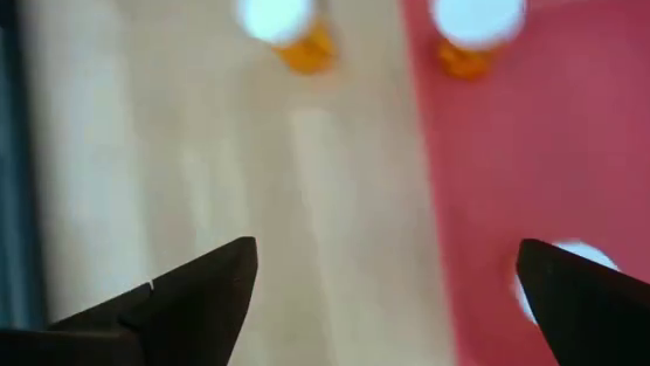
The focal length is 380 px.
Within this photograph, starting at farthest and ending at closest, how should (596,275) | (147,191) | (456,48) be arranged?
(147,191) → (456,48) → (596,275)

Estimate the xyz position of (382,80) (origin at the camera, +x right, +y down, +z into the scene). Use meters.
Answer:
(0.043, -0.075, 0.277)

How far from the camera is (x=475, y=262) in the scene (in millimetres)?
246

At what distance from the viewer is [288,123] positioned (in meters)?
0.293

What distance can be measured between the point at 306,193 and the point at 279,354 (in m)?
0.119

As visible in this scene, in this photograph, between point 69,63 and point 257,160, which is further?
point 69,63

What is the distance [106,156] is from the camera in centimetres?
33.5

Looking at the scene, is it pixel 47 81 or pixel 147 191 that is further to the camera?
pixel 47 81

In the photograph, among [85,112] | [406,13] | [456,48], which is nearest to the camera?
[456,48]

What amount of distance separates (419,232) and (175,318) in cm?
21.0

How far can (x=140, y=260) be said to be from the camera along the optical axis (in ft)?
1.031

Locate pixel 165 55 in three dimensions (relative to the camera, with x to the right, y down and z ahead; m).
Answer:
(-0.137, -0.110, 0.331)

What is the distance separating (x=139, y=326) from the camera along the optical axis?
61mm

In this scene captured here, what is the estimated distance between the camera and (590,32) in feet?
0.797

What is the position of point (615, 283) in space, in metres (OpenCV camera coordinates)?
(0.057, 0.020, 0.071)

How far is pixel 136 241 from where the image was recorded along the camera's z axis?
0.317 m

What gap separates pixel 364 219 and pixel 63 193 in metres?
0.272

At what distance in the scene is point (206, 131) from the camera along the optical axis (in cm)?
31.2

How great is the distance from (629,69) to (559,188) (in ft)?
0.290

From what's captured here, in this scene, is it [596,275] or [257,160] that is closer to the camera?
[596,275]

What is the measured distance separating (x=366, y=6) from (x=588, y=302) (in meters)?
0.266

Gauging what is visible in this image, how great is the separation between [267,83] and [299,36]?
69 mm

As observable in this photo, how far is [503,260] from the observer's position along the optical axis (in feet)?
0.794
